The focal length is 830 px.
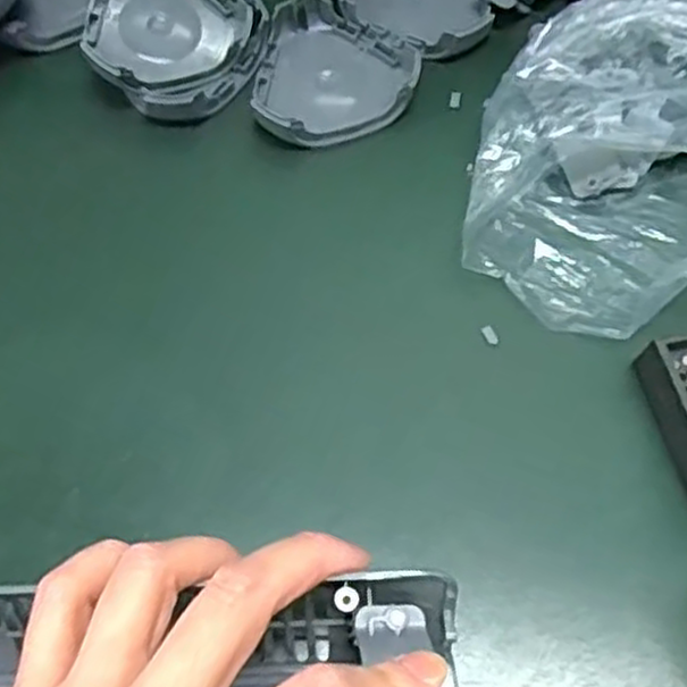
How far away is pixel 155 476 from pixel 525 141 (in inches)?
8.28

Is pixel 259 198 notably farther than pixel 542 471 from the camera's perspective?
Yes

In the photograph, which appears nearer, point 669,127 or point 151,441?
point 151,441

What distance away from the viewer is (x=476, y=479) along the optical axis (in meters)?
0.326

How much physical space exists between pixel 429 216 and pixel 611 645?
0.630ft

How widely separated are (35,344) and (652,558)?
0.268 meters

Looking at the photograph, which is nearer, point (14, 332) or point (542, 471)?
point (542, 471)

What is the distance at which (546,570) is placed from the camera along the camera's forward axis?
1.017 ft

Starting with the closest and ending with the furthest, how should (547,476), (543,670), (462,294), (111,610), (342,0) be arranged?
(111,610), (543,670), (547,476), (462,294), (342,0)

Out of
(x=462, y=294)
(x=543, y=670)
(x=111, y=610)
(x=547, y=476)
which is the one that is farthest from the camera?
(x=462, y=294)

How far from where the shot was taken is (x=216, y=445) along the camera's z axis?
1.098 feet

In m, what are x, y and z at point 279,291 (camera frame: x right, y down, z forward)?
(-0.028, -0.023, 0.367)

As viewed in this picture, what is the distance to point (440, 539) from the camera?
31.5cm

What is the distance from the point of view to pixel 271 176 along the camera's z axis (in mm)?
393

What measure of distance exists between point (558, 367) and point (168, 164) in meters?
0.204

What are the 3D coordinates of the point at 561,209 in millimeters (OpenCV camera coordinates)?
(98, -60, 380)

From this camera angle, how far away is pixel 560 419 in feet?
1.102

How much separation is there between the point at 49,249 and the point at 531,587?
25.9 cm

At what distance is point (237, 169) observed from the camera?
395 mm

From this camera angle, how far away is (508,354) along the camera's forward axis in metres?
0.350

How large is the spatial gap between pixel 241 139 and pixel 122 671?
0.262 m

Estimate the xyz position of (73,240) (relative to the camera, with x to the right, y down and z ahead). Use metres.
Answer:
(-0.127, -0.049, 0.387)

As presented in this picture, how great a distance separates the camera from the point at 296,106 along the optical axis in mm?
415
